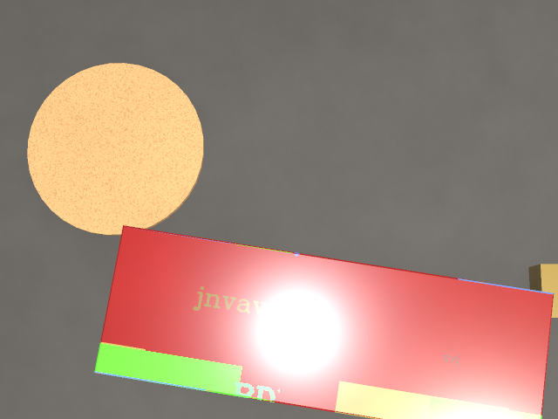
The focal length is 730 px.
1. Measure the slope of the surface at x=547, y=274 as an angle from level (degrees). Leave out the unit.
0
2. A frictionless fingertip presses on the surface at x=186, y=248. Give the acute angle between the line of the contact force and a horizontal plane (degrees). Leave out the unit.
90
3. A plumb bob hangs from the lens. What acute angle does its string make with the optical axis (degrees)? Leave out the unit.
9
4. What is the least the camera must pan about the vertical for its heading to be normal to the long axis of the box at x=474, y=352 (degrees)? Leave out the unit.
9
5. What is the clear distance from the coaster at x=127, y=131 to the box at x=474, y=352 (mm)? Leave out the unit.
5
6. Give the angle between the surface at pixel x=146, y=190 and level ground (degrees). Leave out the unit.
0
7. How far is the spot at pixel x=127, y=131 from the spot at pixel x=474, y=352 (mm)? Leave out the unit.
231
